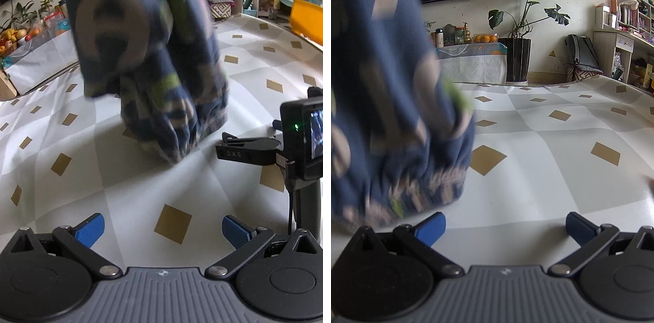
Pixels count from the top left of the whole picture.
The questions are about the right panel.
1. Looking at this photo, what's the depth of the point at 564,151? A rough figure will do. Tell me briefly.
The distance between the lens and the point at 564,151 is 24 centimetres.
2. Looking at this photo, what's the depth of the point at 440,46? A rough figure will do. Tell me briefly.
The distance between the lens and the point at 440,46 is 141 centimetres.
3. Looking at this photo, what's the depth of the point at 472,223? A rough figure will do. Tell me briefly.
The distance between the lens and the point at 472,223 is 15 centimetres.
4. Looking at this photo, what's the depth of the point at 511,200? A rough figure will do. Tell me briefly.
The distance between the lens and the point at 511,200 is 17 centimetres.
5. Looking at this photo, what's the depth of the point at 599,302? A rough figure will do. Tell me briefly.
The distance between the lens and the point at 599,302 is 3 centimetres.
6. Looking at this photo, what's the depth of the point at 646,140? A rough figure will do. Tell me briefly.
The distance between the lens and the point at 646,140 is 28 centimetres.
